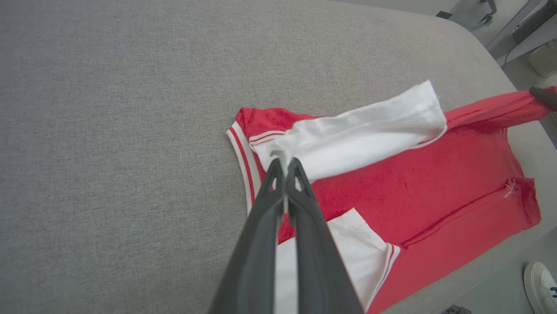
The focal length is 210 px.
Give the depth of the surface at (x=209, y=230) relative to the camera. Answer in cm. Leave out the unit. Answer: 17.7
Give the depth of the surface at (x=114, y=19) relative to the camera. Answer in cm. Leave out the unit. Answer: 23.2
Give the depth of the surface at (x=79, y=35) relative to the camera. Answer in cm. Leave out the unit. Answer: 21.2
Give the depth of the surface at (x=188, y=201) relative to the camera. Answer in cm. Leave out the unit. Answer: 17.9
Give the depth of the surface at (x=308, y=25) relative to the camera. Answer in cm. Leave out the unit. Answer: 31.5
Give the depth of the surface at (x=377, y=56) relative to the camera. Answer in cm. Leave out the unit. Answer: 32.4
